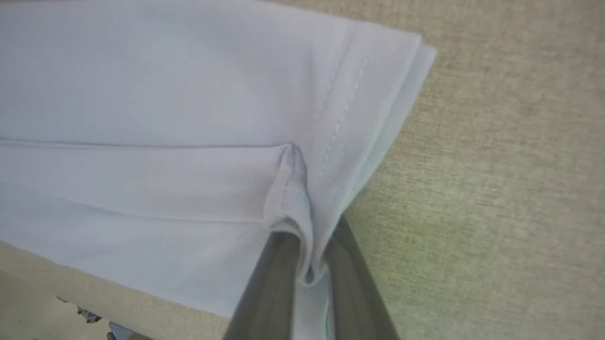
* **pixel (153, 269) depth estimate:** 12.7 cm
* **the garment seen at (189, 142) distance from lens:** 10.1 cm
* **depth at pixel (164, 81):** 9.6 cm
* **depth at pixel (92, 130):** 11.2 cm
